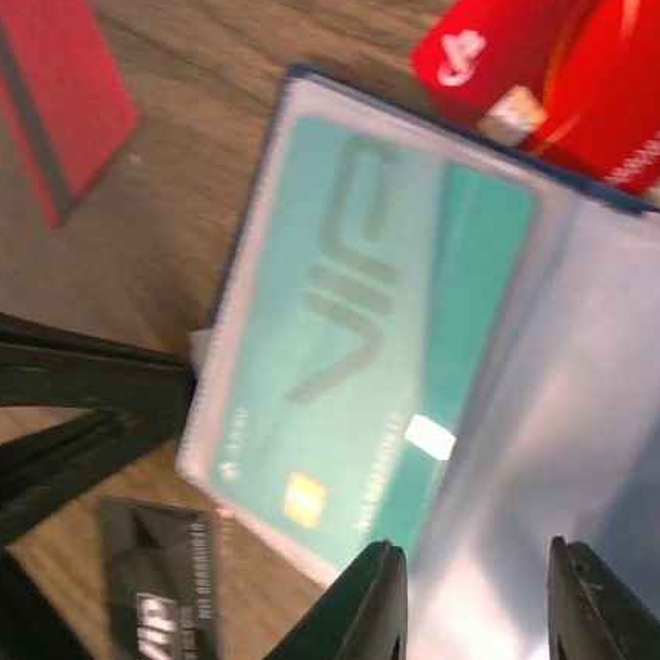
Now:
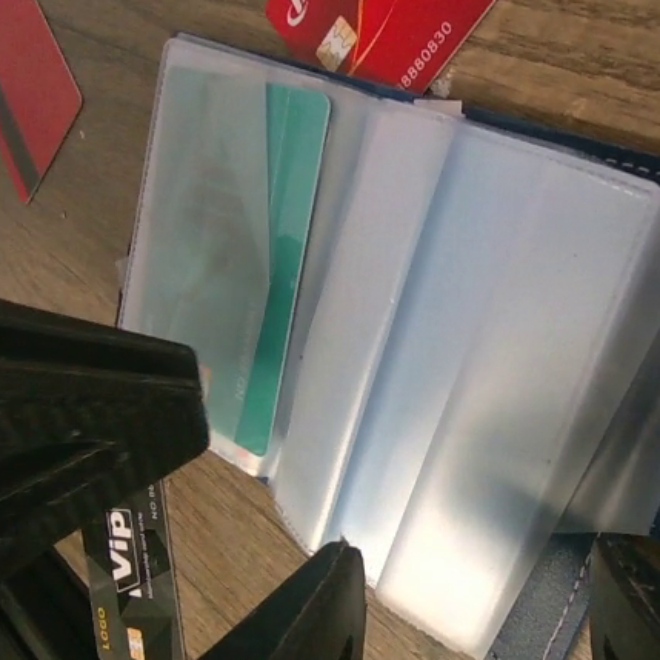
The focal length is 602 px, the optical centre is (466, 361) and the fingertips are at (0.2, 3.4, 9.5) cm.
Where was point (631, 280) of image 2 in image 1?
out of view
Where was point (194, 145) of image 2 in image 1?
[326, 217]
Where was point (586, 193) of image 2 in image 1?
out of view
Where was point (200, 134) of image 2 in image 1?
[337, 206]
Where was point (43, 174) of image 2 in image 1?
[79, 197]
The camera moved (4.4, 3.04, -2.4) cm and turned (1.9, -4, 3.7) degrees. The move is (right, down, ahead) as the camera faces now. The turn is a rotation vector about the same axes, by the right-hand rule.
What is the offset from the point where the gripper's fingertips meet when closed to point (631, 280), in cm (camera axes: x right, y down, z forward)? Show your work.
Match in image 1: out of view, so can't triangulate
Estimated depth ≈ 9.3 cm
Right of the camera = (x - centre x) × depth / focal length = (631 - 466) × 9.3 / 602 = 2.5 cm
Down from the camera = (y - centre y) × depth / focal length = (280 - 361) × 9.3 / 602 = -1.3 cm
From the fingertips = (right, down, depth) - fingertips = (2.5, -1.3, 9.3) - (0.2, 3.4, 9.5) = (2.3, -4.7, -0.2) cm
Would the fingertips close on that exact spot? no
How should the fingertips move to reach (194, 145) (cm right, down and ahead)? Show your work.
Match in image 1: (326, 217)
Lens distortion: small
Corrected for the turn = (326, 217) rotated by (-1.9, 4, -3.7) degrees = (362, 248)
Shift in x = 362 - 194 = 168 px
Pixels from centre = 362 - 466 = -104 px
Depth = (focal length × move right - pixels from centre × move ahead) / shift = (602 × 4.4 - (-104) × (-2.4)) / 168 = (2648.8 - 249.6) / 168 = 2399.2 / 168 = 14.3 cm
Right of the camera = (x - centre x) × depth / focal length = (194 - 466) × 14.3 / 602 = -6.5 cm
Down from the camera = (y - centre y) × depth / focal length = (145 - 361) × 14.3 / 602 = -5.1 cm
From the fingertips = (right, down, depth) - fingertips = (-6.5, -5.1, 14.3) - (0.2, 3.4, 9.5) = (-6.7, -8.5, 4.8) cm
Would the fingertips close on that exact spot? no
